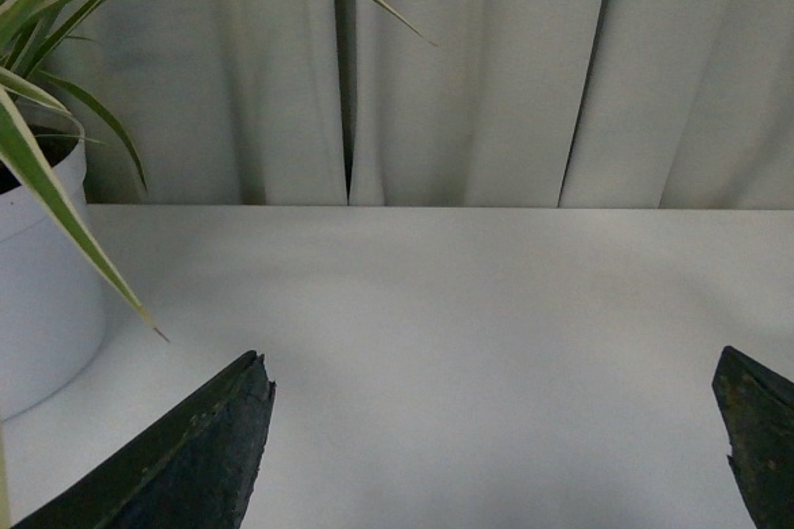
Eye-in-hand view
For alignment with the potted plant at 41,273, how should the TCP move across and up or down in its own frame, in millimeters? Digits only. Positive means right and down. [-217, 78]
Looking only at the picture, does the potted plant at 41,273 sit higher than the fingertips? yes
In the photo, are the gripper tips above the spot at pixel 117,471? yes
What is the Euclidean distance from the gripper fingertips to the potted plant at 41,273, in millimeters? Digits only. 283
